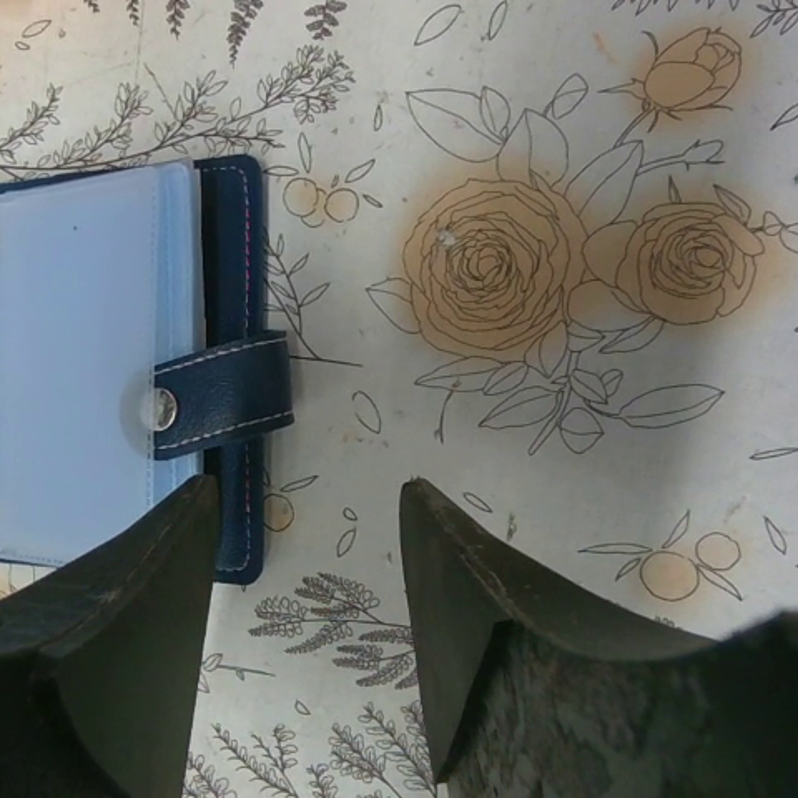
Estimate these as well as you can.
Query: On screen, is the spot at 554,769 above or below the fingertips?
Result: below
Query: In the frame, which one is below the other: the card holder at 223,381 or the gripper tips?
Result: the gripper tips
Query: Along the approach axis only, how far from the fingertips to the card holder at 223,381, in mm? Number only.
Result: 25
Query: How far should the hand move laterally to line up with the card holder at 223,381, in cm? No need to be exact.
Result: left by 2
